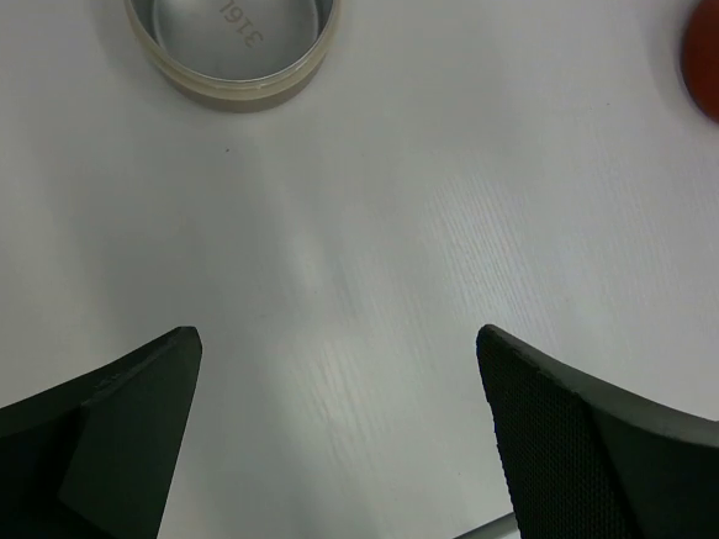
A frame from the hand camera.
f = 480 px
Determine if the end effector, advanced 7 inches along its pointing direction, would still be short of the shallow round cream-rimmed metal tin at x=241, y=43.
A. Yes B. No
A
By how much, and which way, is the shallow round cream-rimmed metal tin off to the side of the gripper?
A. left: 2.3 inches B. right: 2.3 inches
A
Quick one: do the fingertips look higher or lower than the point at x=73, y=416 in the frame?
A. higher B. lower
A
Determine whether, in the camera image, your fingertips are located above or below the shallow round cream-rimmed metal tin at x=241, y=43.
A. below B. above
A
